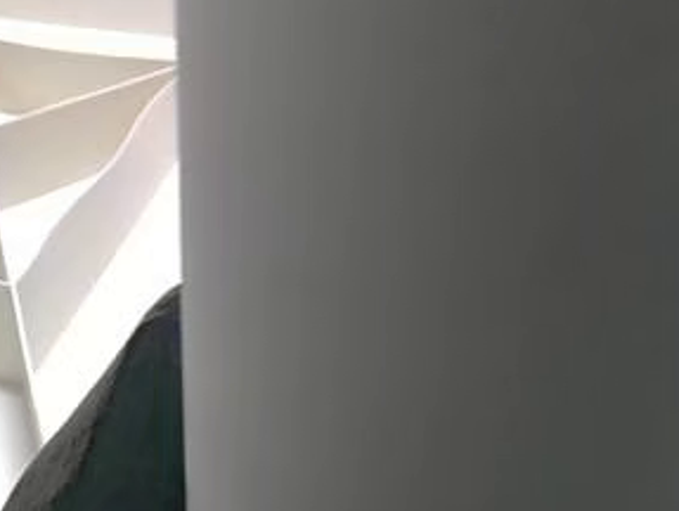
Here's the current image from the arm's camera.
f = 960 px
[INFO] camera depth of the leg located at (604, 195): 5 cm.
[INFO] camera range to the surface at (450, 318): 5 cm.
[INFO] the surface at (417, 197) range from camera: 5 cm.
